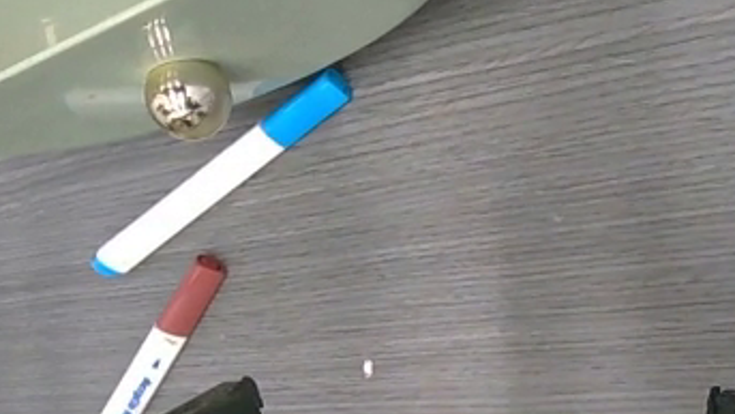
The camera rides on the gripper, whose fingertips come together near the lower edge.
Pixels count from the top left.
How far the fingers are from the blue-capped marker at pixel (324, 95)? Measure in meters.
0.157 meters.
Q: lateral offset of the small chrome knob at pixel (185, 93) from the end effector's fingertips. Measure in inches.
3.1 inches left.
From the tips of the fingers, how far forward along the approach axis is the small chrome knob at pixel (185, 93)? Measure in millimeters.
105 millimeters.
